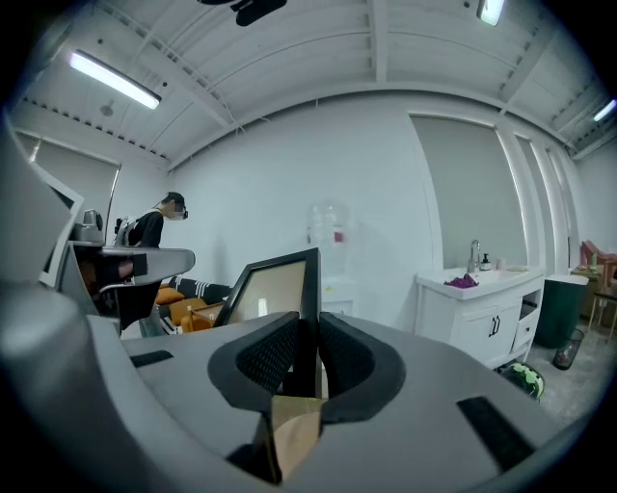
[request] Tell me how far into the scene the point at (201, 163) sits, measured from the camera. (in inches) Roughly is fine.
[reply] 73 in
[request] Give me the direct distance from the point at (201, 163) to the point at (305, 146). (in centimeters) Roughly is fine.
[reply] 180 cm
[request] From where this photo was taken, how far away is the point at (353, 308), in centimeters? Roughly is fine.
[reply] 74 cm
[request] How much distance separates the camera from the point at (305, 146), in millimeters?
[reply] 1311 mm
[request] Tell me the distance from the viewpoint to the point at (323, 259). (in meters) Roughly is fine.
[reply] 0.84 m
